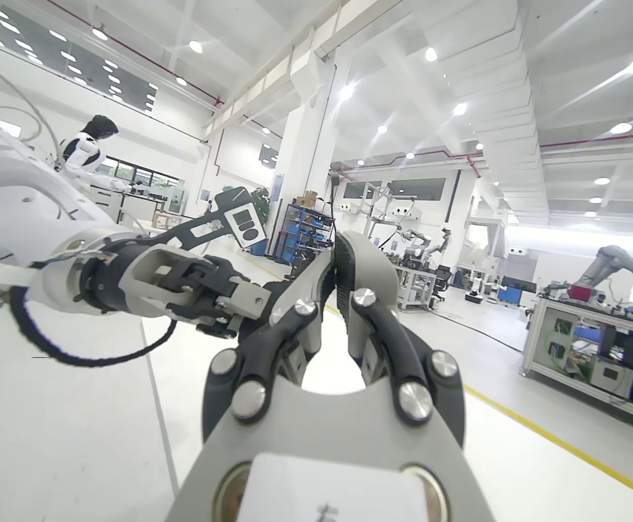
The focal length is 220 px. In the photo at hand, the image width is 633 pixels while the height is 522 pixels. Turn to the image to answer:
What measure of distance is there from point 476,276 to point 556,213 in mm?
2807

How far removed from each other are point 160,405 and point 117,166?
867.9 centimetres

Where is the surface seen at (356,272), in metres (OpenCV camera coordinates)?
(0.009, 0.012, 0.096)

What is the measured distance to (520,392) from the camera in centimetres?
210.0

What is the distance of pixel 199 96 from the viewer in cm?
736.2

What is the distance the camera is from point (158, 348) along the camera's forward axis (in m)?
0.425

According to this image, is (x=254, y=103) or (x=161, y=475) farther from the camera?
(x=254, y=103)

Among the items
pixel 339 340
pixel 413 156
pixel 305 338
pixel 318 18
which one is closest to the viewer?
pixel 305 338

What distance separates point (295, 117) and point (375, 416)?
6.065 metres

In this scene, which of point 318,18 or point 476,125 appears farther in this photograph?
point 476,125

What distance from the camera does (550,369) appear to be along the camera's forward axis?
2.392m

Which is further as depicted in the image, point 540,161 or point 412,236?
point 540,161

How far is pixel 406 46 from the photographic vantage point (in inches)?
155.61

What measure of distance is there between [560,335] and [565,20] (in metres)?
4.298

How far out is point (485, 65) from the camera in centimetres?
356.6

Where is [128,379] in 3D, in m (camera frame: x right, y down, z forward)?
(-0.322, 0.211, 0.343)

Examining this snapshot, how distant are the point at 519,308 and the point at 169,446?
8.238 metres

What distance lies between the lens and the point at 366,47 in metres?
4.146

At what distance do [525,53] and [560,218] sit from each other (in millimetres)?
5036

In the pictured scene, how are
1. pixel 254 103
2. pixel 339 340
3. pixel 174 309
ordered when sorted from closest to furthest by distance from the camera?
pixel 174 309
pixel 339 340
pixel 254 103

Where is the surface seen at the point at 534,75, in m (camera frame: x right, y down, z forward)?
(3.505, -2.963, 3.873)

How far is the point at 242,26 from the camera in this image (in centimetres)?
481.4

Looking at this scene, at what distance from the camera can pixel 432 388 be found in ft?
0.210
